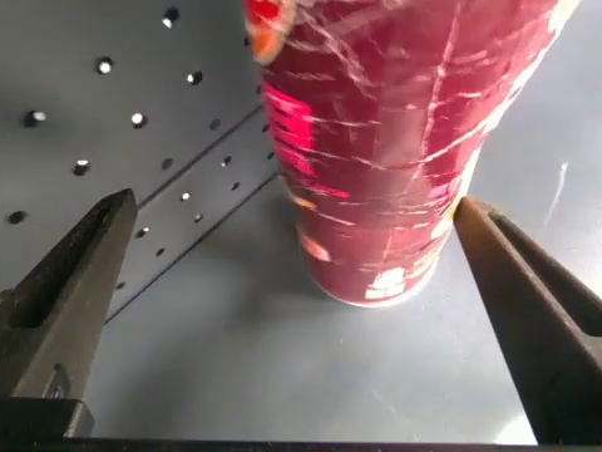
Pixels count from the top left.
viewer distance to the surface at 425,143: 9.4 cm
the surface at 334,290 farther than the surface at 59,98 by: 8.2 cm
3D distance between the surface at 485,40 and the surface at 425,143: 2.6 cm
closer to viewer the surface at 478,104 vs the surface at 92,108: the surface at 478,104
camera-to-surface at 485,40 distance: 7.2 cm
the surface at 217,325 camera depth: 19.4 cm
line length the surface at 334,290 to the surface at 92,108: 12.1 cm
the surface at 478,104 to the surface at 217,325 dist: 15.1 cm
